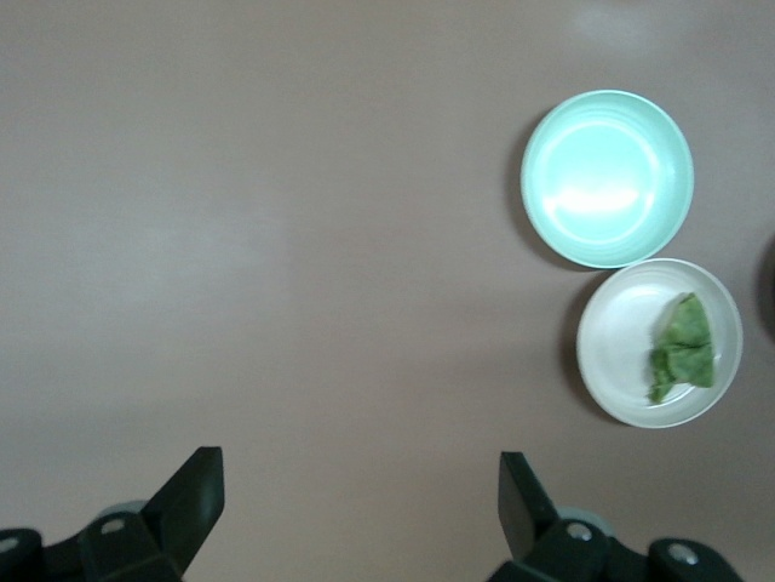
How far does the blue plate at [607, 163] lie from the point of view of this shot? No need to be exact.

21 in

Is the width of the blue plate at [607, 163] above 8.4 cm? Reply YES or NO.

YES

